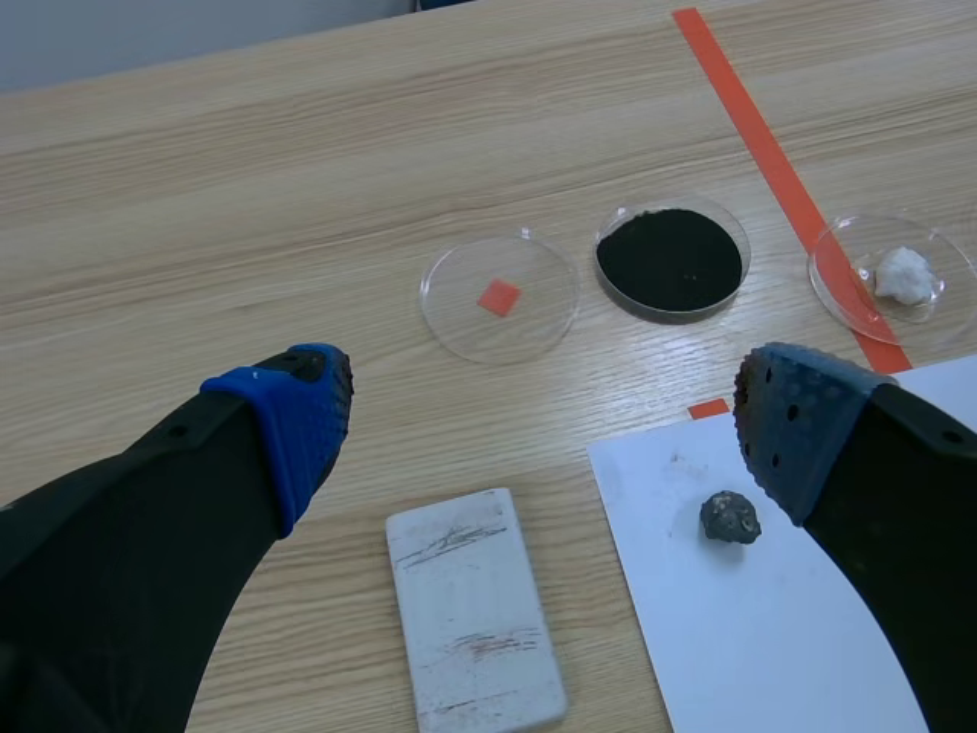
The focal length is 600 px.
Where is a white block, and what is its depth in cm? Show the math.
Position in the image: (469, 622)
Edge pixels: (403, 635), (539, 601)
Size in pixels = √((539 - 403)² + (635 - 601)²) = 140 px
Actual size ≈ 6.1 cm
Depth = focal length × actual size / size in pixels = 600 × 6.1 / 140 = 26.1 cm
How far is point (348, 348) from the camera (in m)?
0.342
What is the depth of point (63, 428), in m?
0.333
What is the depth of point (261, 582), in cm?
28.5
